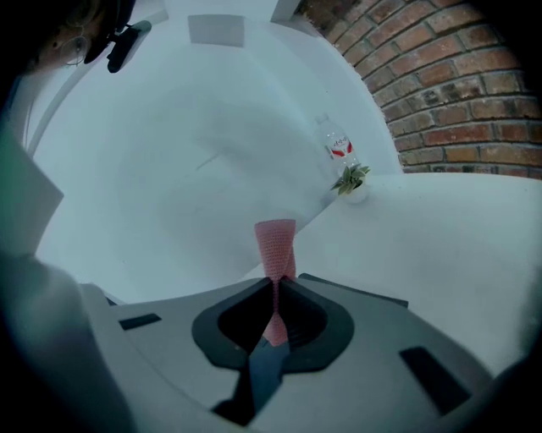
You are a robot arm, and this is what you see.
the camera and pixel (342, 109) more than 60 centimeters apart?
No.

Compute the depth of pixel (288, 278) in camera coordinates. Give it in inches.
About 3.8 inches.

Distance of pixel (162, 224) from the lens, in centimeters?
About 31.7 centimeters.

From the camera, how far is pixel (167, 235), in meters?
About 0.325 meters.

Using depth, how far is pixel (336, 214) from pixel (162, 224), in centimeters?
About 49.6 centimeters.

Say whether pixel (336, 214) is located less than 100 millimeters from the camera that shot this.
No.

